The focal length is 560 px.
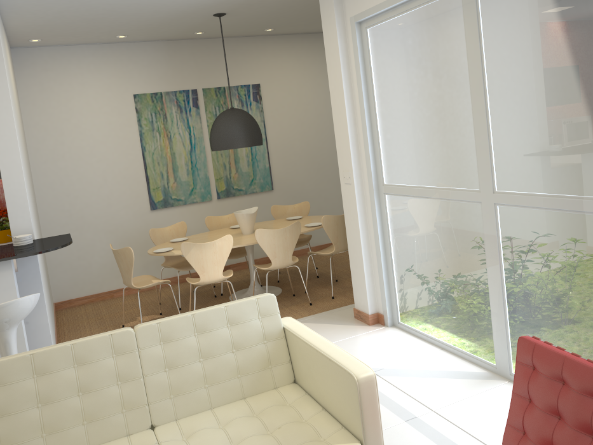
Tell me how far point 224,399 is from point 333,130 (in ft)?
19.2

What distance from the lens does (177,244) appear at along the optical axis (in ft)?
20.8

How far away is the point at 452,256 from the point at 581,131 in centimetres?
145

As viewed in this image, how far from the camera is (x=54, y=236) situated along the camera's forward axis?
4.54 meters

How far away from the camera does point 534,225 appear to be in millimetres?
3379

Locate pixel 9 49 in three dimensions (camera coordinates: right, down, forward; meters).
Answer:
(-3.07, -1.84, 5.90)

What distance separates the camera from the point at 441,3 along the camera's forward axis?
372 centimetres

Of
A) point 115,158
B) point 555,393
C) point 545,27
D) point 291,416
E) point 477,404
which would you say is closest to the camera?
point 555,393

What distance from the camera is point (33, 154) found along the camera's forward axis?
6.69 metres

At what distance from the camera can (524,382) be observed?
8.02 feet

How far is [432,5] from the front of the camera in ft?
12.5

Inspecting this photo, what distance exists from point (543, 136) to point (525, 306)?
42.8 inches

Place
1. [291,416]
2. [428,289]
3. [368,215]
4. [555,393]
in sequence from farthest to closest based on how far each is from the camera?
[368,215] → [428,289] → [291,416] → [555,393]

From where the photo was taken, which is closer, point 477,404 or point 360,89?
point 477,404

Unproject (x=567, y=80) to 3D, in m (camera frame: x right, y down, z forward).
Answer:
(1.45, -0.76, 2.97)

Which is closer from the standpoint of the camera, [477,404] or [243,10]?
[477,404]

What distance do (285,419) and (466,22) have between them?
2611 mm

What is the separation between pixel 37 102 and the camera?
6.65 metres

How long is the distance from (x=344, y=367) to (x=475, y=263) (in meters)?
1.74

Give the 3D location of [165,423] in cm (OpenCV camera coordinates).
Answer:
(-65, 100, 288)

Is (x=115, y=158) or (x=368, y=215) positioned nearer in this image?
(x=368, y=215)

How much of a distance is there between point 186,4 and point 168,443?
425 cm

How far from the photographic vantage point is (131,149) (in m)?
7.15
